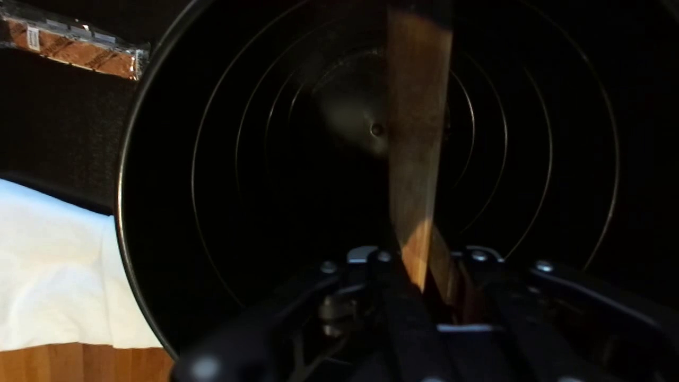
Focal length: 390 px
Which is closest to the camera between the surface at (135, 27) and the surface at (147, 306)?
the surface at (147, 306)
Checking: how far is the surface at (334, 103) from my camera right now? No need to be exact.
42 centimeters
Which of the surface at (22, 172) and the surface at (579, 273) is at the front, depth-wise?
the surface at (579, 273)
